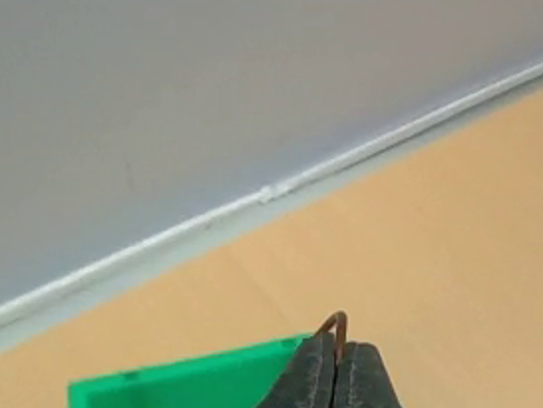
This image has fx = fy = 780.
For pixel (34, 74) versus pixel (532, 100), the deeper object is pixel (532, 100).
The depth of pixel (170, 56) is 54 cm.
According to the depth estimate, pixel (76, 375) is 53 cm from the camera.
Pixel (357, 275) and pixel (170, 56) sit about 20 cm from each other.
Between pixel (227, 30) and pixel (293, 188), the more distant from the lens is pixel (293, 188).
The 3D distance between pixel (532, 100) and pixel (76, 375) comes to 47 cm.
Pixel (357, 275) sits 58 cm from the camera.
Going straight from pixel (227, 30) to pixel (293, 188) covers 16 cm.
